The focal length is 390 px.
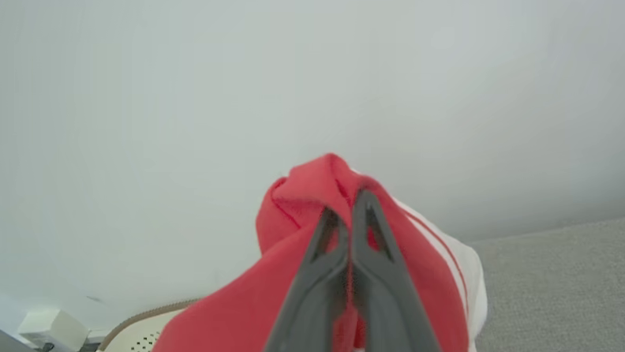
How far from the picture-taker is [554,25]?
0.29 meters

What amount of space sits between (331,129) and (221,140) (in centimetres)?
11.1

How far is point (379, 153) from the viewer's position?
15.00 inches

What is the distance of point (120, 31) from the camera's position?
1.091 ft

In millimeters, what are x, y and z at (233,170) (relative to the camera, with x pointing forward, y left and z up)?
(411, 83, 6)

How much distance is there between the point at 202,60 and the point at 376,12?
0.15m

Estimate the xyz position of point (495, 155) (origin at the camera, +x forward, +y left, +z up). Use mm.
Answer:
(371, -181, 20)

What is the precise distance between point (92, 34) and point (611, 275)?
0.47 meters

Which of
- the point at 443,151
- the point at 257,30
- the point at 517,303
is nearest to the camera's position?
the point at 517,303

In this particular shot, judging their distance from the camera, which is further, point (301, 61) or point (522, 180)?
point (522, 180)

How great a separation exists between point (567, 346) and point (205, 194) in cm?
35.7

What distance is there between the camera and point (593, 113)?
33.3 centimetres

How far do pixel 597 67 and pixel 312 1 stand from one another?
0.821 feet

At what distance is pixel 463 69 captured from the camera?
0.32 metres

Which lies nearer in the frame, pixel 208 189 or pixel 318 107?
pixel 318 107

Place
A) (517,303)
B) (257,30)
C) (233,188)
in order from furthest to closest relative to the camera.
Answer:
(233,188), (257,30), (517,303)

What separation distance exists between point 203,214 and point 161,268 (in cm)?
12.5

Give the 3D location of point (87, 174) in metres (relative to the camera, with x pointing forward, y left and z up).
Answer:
(0.432, 0.244, 0.002)

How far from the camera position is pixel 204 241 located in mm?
480

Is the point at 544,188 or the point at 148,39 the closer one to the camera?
the point at 148,39

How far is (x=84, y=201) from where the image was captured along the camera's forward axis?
45.7 cm

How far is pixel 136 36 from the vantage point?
0.33 m

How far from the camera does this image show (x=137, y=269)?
0.52 m
